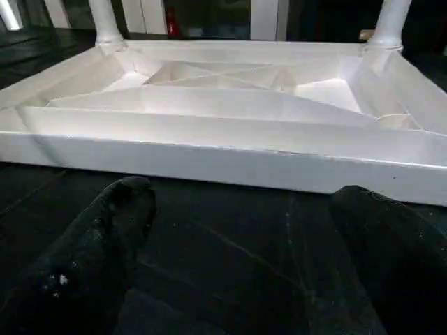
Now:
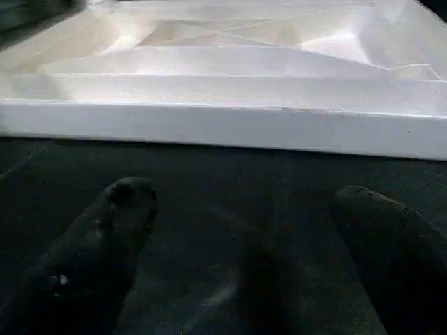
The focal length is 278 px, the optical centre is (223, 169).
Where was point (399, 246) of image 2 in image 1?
on the gripper
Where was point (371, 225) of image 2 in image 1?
on the gripper
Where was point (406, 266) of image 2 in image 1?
on the gripper
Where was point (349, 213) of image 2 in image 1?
on the gripper
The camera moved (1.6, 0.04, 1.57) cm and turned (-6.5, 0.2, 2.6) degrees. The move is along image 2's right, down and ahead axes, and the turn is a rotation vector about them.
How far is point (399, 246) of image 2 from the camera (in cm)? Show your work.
Same point in image 1: it moves with the camera, so can't triangulate
Depth ≈ 7.0 cm
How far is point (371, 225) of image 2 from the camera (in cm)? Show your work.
Same point in image 1: it moves with the camera, so can't triangulate
Depth ≈ 8.0 cm
